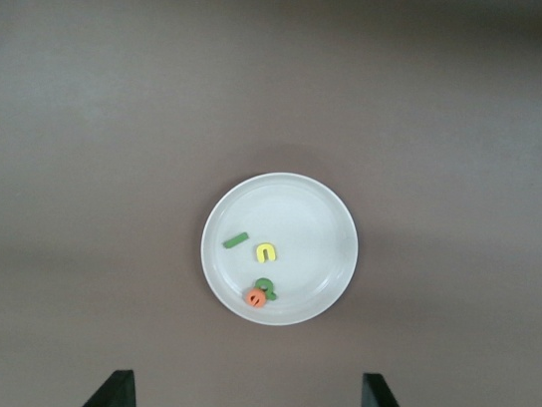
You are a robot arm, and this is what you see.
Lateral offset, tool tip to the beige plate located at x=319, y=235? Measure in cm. Right 6.9 centimeters.
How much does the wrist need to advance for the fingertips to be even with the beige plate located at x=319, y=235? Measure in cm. 34.6 centimeters.
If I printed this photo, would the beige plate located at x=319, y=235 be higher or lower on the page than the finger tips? Higher.
